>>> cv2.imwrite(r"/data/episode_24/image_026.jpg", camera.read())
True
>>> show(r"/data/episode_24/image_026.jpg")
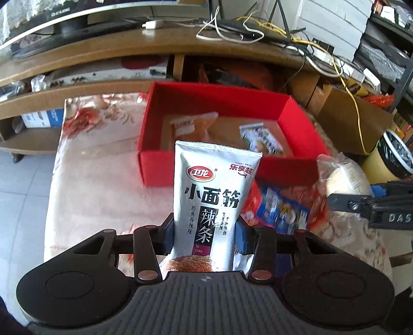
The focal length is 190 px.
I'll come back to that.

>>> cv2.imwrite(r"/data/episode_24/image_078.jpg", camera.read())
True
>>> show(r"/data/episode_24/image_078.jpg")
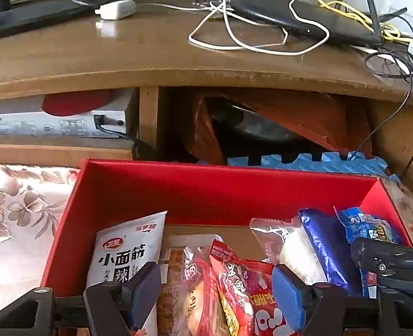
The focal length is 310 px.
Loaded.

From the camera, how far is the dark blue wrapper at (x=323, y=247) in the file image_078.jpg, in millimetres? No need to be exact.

203 millimeters

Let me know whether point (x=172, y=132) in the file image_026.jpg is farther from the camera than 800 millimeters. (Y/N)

N

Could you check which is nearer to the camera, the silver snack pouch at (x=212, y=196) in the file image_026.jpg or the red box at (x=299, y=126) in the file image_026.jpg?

the silver snack pouch

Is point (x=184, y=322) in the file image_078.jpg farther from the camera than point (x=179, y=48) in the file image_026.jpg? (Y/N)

N

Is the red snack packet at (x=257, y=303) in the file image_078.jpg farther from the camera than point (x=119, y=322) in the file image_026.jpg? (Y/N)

Y

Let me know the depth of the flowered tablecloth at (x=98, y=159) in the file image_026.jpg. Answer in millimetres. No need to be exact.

271 millimeters

